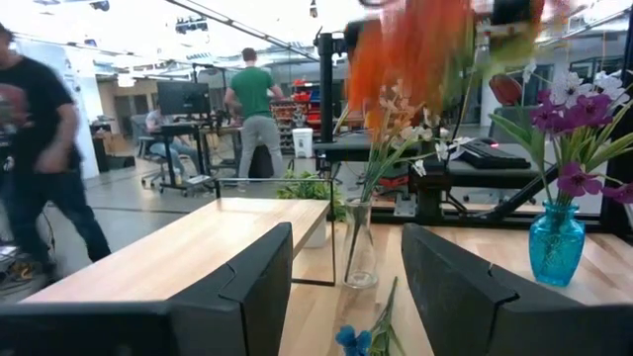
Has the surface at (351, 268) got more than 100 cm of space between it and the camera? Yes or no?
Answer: no
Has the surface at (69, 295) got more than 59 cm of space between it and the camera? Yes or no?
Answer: no
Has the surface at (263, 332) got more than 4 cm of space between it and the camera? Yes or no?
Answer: yes
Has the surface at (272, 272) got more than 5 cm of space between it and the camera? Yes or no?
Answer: yes
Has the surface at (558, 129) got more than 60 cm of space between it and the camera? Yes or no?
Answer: no
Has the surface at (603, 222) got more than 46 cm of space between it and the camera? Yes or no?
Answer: yes
